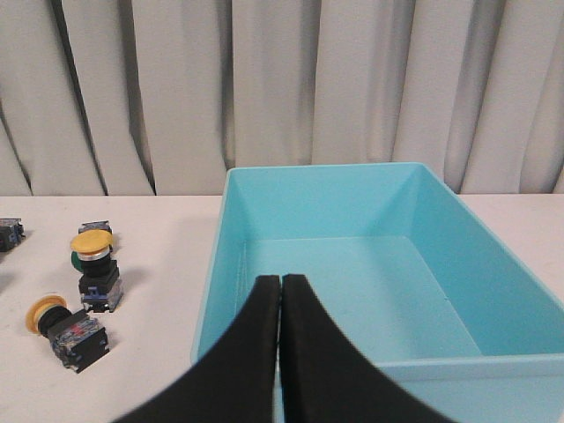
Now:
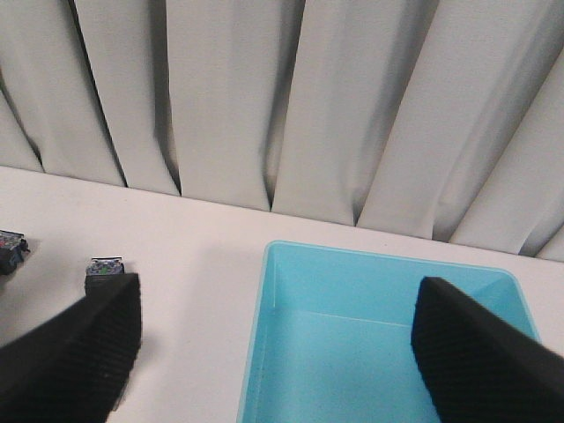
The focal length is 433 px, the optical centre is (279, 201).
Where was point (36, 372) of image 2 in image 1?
on the gripper
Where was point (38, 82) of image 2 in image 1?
[33, 98]
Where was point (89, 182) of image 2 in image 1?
[73, 196]
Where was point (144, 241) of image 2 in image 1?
[126, 222]
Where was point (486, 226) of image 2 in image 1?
hidden
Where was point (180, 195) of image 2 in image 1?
[154, 193]
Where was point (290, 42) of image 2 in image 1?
[227, 35]
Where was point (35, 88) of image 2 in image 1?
[30, 104]
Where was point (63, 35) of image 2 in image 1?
[55, 53]
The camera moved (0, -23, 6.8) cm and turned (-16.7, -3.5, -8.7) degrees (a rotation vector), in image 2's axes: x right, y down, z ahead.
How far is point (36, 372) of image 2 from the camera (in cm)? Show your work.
Same point in image 1: it moves with the camera, so can't triangulate
Depth by eye ≈ 6.8 cm
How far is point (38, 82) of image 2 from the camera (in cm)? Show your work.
Same point in image 1: (33, 98)
Lens distortion: small
With the camera's turn undone = (33, 98) rotated by (16.7, 3.5, 8.7) degrees = (67, -83)
Parallax in y = -83 - 82 = -165 px
Pixels from centre = -83 - 201 = -284 px
Depth = (focal length × move down - pixels from centre × move ahead) / parallax = (433 × (-23) - (-284) × 6.8) / (-165) = (-9959 - (-1931.2)) / (-165) = -8027.8 / (-165) = 48.7 cm
